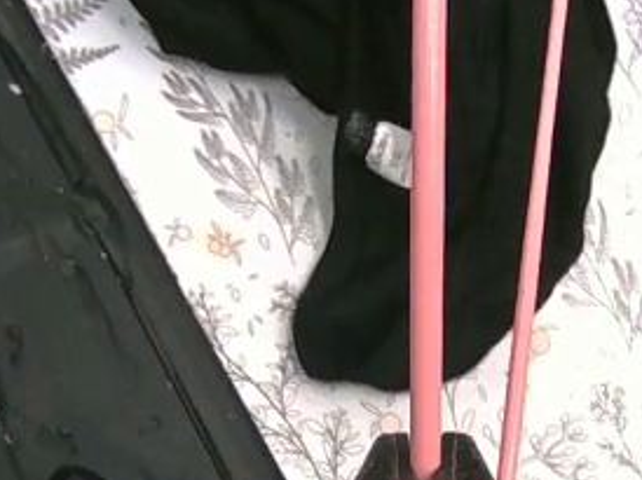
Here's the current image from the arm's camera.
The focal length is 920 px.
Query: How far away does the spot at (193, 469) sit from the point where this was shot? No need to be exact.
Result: 35 cm from the camera.
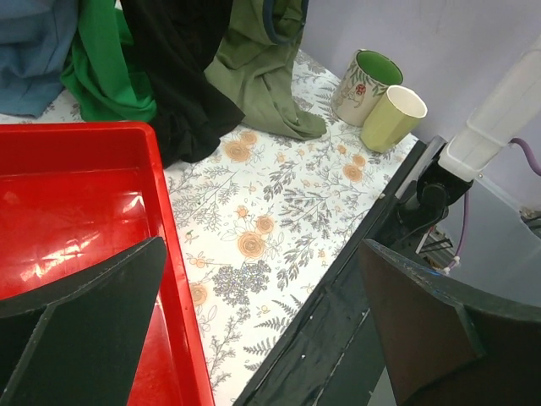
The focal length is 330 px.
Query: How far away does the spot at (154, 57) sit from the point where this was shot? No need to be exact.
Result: 48 cm from the camera.
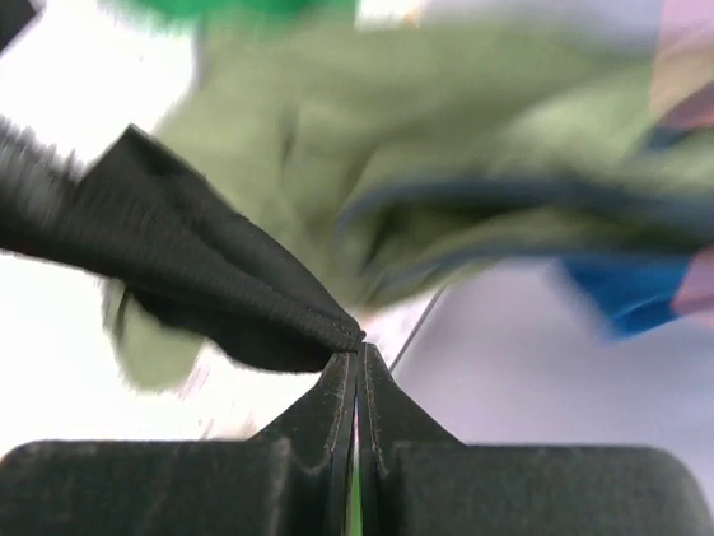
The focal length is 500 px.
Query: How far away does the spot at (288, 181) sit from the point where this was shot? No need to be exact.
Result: 41 cm from the camera.
